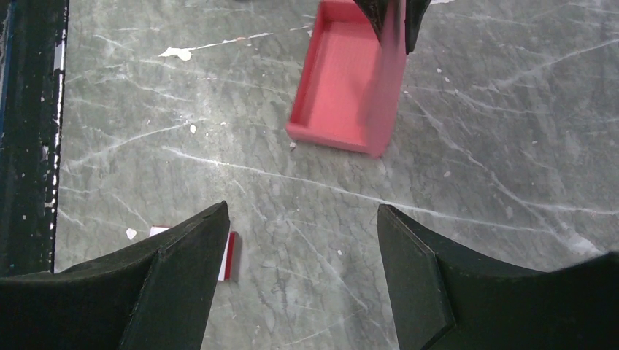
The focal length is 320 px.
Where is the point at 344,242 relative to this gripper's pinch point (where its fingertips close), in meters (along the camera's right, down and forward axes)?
(0.029, 0.037, 0.106)

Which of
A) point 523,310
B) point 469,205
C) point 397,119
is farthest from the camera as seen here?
point 397,119

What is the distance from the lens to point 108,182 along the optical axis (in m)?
0.289

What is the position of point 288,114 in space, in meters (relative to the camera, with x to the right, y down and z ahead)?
(-0.024, -0.053, 0.284)

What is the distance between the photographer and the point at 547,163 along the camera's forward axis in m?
0.252

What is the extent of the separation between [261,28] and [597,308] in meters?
0.323

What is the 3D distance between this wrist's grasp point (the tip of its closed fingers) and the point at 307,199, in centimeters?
11.7

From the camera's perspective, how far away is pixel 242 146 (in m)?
0.283

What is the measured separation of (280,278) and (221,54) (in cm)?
21.6

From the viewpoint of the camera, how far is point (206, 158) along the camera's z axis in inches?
11.18

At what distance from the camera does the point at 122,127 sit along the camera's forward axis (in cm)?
30.0

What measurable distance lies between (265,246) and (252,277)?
2.6 centimetres

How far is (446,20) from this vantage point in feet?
0.946

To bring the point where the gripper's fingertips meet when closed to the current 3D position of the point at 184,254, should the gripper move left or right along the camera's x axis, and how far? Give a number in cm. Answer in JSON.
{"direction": "left", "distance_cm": 3.6}

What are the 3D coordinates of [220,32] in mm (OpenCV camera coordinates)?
(-94, -140, 311)

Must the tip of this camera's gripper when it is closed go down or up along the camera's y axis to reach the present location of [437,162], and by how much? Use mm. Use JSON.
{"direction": "up", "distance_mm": 27}

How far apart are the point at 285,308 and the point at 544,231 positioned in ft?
0.687

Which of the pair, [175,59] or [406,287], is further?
[175,59]

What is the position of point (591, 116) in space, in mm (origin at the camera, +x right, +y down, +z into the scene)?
(226, -47, 256)

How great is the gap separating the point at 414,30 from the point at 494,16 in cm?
16.0

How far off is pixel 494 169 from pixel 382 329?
0.155m

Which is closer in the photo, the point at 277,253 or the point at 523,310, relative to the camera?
the point at 523,310

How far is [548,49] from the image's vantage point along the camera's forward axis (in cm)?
27.2

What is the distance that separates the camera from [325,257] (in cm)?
25.4

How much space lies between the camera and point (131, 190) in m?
0.285

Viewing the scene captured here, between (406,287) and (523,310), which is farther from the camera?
(406,287)

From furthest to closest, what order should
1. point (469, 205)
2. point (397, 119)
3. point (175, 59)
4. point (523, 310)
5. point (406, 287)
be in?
point (175, 59)
point (397, 119)
point (469, 205)
point (406, 287)
point (523, 310)
